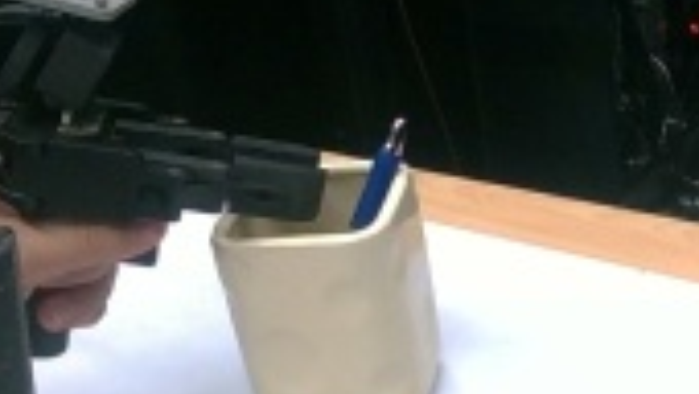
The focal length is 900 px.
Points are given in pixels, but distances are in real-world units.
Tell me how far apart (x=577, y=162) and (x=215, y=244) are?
4.683 feet

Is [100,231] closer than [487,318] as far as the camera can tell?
Yes

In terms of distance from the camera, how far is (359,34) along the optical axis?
1.619 metres

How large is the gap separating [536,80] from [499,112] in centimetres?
8.9

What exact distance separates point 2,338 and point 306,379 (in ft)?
1.031

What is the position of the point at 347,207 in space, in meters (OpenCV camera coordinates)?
(-0.001, 0.005, 0.440)

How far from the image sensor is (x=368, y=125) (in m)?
1.674

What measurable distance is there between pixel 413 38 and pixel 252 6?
0.295m

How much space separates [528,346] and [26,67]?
0.899 ft

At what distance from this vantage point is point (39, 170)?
339mm

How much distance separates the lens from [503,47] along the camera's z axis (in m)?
1.614

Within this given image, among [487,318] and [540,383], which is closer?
[540,383]

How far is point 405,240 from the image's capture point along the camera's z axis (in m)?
0.388

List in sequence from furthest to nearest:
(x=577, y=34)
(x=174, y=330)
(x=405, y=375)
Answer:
1. (x=577, y=34)
2. (x=174, y=330)
3. (x=405, y=375)

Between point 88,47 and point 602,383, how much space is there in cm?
27.4

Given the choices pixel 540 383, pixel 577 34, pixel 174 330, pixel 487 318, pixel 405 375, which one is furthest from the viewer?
pixel 577 34

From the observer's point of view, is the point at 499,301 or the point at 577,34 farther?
the point at 577,34

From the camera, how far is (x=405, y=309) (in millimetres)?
386

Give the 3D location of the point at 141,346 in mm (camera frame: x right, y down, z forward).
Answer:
(-122, 88, 520)

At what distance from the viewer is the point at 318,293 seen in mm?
372

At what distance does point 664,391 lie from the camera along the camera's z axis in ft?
1.336

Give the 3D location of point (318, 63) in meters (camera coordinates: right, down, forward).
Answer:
(-0.058, -0.250, 1.682)

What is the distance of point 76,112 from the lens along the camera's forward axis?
36.6 centimetres
